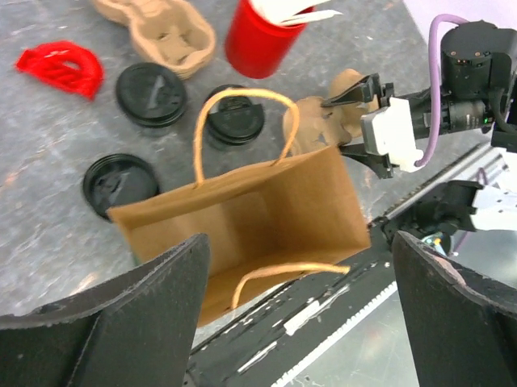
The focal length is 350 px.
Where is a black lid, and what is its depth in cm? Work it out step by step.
Location: (119, 181)
Opposite edges: (85, 198), (149, 166)
Span in pixels = sqrt((149 - 85)**2 + (198 - 166)**2) = 72 px
Physical span ~ 9.1 cm
Depth = focal length * physical span / span in pixels = 350 * 9.1 / 72 = 44.2 cm
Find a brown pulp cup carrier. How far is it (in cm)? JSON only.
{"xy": [171, 31], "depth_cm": 54.4}
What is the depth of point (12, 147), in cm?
46.8
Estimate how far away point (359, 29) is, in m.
0.74
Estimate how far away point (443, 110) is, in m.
0.40
